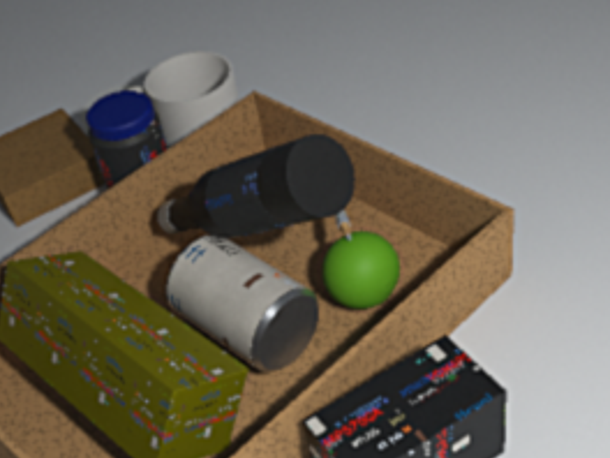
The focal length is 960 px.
Between the box @ (40, 167) and the point at (287, 371), the one closer to the camera is the point at (287, 371).
The depth at the point at (377, 133) is 98.8 cm.
Seen from the camera, of the point at (153, 255) and the point at (188, 262) the further one is the point at (153, 255).
From the viewpoint of this photo, the point at (449, 202) is 81.3 cm away.
The picture puts the point at (447, 153) at a depth of 94.8 cm.
From the lens, the point at (248, 128) is about 94.8 cm away.
The distance from the point at (153, 255) to the box @ (40, 167) is 16.4 cm.
